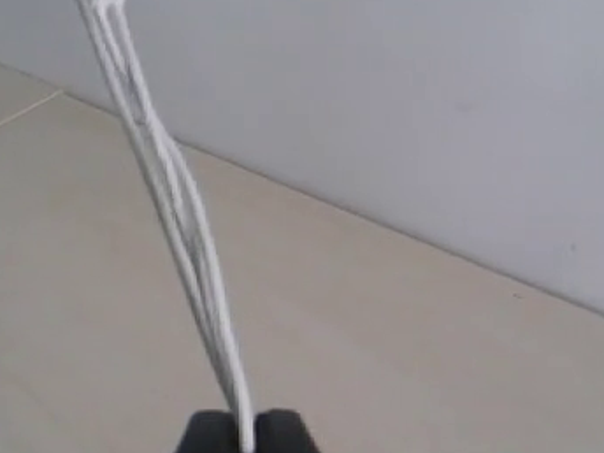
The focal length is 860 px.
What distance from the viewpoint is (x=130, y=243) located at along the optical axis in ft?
2.38

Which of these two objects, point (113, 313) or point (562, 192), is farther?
point (113, 313)

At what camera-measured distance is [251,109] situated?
0.74m

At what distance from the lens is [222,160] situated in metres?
0.81

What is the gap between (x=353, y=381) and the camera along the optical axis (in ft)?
1.88

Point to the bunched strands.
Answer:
[178, 218]

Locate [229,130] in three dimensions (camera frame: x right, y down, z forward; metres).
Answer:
(-0.067, -0.087, 0.786)

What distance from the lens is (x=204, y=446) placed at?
102 mm

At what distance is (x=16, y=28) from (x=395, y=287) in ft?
1.89

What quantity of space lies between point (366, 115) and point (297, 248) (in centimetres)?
12.0

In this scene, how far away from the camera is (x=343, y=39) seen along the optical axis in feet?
2.05

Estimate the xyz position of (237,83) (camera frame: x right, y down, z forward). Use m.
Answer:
(-0.055, -0.122, 0.738)

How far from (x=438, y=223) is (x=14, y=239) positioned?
36.7 cm

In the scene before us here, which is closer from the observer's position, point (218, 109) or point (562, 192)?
point (562, 192)

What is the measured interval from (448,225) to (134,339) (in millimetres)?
249

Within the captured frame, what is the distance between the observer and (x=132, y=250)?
2.355 feet

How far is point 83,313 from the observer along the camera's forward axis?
0.66m

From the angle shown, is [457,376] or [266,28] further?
[266,28]
